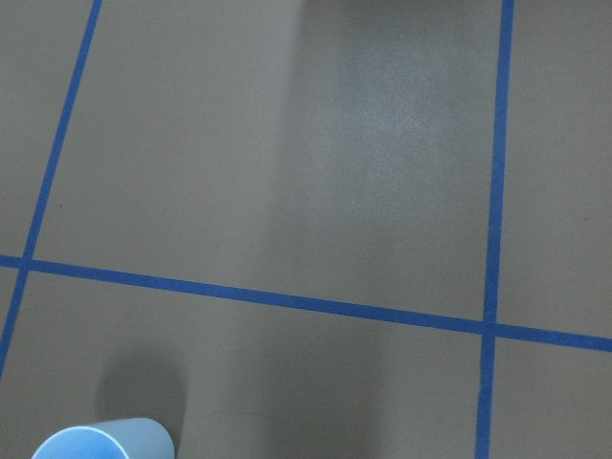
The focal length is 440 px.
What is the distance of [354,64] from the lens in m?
0.400

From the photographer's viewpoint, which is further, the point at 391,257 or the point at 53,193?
the point at 53,193

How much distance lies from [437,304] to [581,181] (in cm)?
15.4

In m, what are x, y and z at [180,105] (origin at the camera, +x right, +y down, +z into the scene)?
(-0.118, -0.115, 0.413)

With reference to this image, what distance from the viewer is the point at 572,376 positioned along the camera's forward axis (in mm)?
326

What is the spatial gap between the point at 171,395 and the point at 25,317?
152mm

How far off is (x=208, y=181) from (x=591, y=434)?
1.175 ft

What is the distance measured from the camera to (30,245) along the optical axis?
402 millimetres

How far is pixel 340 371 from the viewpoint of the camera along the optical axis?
34.7cm

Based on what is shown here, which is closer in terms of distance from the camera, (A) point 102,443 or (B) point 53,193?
(A) point 102,443

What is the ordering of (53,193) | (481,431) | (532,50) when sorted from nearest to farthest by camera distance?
1. (481,431)
2. (532,50)
3. (53,193)

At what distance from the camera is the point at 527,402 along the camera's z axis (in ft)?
1.070

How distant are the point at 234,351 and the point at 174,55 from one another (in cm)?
28.3

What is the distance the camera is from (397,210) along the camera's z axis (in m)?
0.367

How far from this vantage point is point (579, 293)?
1.107 ft

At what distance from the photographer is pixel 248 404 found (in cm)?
35.0

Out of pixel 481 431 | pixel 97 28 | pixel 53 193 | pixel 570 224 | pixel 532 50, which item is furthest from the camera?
pixel 97 28

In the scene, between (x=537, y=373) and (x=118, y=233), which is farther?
(x=118, y=233)

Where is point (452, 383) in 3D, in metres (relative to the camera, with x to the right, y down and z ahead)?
(0.111, 0.119, 0.335)

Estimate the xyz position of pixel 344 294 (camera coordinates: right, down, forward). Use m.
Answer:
(0.031, 0.054, 0.359)

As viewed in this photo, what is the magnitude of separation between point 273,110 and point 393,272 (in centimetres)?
18.0

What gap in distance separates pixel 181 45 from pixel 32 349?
0.308 m

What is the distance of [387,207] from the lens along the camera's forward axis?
1.211ft
